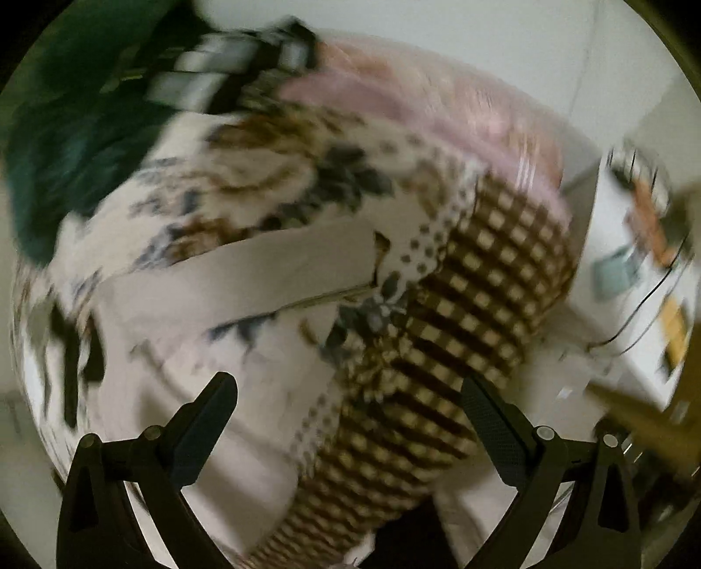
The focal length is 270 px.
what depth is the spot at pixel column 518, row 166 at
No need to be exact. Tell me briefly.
Around 191 mm.
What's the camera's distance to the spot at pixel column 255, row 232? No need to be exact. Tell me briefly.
Depth: 202 mm.
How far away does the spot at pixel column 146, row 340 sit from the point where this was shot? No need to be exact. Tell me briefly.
Somewhere near 207 mm.
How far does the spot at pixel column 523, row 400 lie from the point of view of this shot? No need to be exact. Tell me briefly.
About 183 mm from the camera.
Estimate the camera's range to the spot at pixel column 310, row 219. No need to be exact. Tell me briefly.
199 mm.
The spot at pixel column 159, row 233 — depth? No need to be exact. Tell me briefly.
Depth: 211 mm.
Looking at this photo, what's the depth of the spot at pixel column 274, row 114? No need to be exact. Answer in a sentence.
That's 209 mm.
